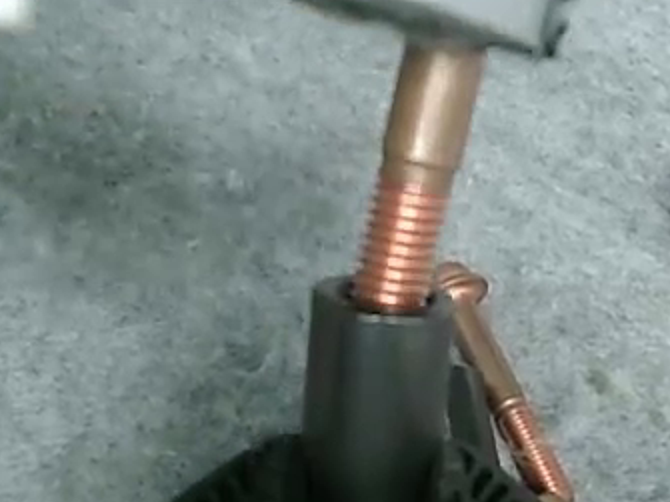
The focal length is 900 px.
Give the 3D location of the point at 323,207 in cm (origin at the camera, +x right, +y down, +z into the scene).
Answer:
(-0.4, -1.4, 28.1)

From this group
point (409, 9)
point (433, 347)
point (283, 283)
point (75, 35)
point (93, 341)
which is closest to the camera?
point (409, 9)

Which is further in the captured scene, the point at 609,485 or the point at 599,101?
the point at 599,101

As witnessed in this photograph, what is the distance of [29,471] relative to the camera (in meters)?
0.209

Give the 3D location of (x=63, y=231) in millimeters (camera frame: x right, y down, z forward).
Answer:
(-75, -5, 260)

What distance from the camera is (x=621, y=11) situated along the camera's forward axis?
0.392m

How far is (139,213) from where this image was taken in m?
0.269

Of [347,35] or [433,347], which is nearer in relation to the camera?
[433,347]

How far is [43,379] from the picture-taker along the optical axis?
226 mm

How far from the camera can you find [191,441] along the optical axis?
21.9 centimetres

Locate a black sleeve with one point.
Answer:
[371,411]

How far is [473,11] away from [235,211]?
200 millimetres

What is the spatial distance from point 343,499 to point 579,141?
0.240m

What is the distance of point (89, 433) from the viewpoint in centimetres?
21.7

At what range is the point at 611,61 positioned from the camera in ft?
1.193

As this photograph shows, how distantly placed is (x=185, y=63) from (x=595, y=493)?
199 millimetres

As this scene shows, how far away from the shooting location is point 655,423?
24.0 centimetres

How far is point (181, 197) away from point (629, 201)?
5.88 inches
